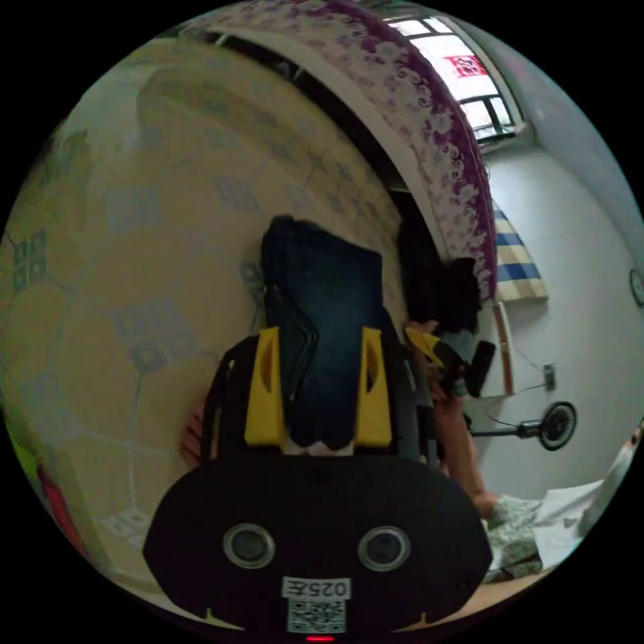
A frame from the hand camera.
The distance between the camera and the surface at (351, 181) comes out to 63.3 cm.
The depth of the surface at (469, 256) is 91.6 cm.
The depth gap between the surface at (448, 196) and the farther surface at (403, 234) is 29.5 cm.
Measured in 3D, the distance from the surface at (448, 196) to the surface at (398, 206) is 30.3 cm.
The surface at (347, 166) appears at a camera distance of 59.9 cm.
